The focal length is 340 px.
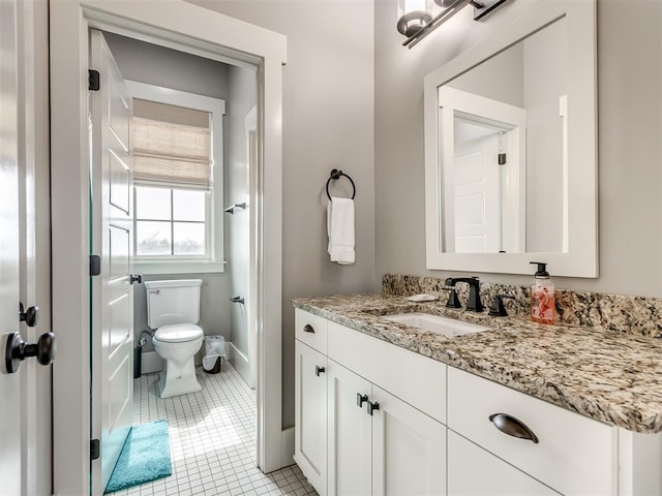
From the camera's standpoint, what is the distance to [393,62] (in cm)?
185

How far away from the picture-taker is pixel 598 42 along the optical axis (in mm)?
1007

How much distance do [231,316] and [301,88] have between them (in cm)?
232

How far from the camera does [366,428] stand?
42.9 inches

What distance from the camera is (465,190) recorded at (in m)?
1.46

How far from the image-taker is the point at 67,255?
129 centimetres

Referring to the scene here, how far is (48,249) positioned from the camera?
126 cm

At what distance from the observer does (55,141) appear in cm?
127

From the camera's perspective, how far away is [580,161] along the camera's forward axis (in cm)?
104

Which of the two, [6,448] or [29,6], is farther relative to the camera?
[29,6]

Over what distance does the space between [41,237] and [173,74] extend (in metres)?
2.41

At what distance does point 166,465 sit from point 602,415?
188 centimetres

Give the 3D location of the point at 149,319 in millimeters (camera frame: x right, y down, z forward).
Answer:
(-1501, 595, 2803)

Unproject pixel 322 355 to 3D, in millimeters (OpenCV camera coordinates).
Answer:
(-36, 437, 1369)

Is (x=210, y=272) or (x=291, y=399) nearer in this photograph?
(x=291, y=399)

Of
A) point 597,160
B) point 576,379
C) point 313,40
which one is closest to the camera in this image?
point 576,379

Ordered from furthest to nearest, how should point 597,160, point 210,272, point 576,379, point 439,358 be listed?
point 210,272, point 597,160, point 439,358, point 576,379

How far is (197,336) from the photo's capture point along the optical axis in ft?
8.39

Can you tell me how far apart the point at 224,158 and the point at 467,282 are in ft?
8.97

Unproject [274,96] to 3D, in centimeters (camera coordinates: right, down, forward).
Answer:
(-28, -75, 167)

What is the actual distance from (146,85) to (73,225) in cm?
218

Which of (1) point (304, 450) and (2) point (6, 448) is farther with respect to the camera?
(1) point (304, 450)

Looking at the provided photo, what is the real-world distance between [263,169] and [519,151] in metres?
1.10
